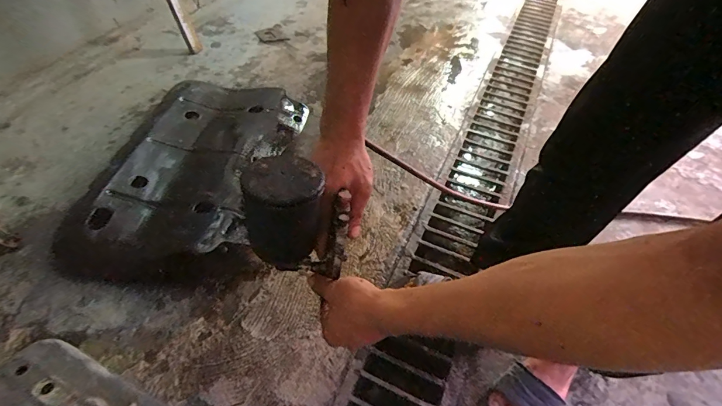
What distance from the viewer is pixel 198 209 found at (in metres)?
0.892

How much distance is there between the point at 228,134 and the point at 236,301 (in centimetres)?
47.2

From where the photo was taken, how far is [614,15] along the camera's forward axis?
5.668 feet

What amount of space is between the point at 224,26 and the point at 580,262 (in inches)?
68.53

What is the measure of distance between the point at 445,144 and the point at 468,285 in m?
0.944

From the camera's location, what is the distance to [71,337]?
756 mm

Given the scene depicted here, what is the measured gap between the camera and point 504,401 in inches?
27.20

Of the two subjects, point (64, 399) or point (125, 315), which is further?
point (125, 315)

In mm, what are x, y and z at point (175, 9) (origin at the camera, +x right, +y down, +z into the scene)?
(-653, -684, 1309)

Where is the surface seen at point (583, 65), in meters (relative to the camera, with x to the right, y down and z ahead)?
(0.880, -0.543, 1.490)

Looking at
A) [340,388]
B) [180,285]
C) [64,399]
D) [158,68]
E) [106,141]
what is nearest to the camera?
[64,399]

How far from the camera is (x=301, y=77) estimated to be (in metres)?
1.397

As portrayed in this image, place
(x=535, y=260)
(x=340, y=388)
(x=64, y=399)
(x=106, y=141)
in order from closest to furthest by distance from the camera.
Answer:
(x=535, y=260), (x=64, y=399), (x=340, y=388), (x=106, y=141)

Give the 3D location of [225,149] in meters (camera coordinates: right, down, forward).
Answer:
(-0.366, -0.145, 1.006)

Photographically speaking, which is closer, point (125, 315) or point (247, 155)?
point (125, 315)

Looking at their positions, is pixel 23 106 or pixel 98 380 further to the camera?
pixel 23 106

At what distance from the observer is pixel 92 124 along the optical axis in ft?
3.848

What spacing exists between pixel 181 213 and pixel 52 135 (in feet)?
1.940

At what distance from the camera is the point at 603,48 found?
156.4 cm

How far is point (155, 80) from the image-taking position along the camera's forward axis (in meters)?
1.380

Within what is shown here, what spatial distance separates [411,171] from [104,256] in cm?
80.7

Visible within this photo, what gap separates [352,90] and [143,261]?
69.2 centimetres

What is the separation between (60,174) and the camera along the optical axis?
102.7cm
